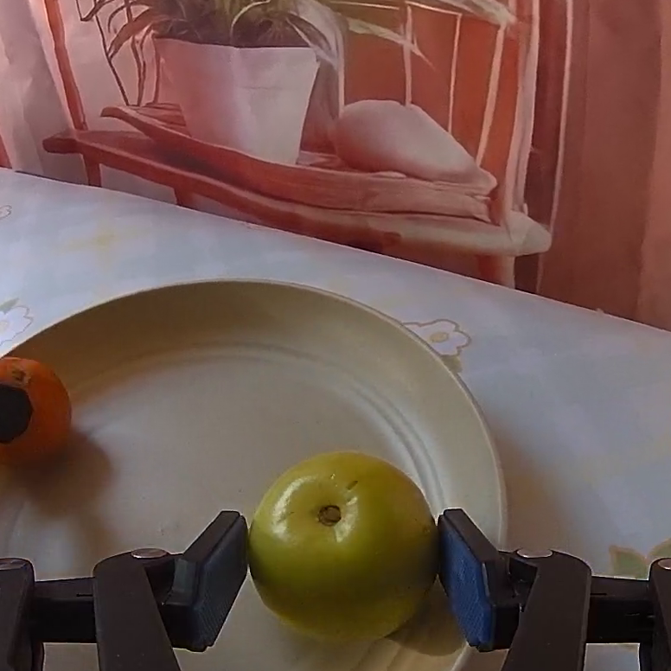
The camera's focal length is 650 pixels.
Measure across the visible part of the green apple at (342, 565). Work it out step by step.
True size ≈ 4.1 cm
Endpoints: (342, 451), (342, 642)
Size in the image = 642 - 451 = 191 px
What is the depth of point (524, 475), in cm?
20.3
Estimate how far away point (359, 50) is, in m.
0.339
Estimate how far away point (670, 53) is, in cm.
26.2
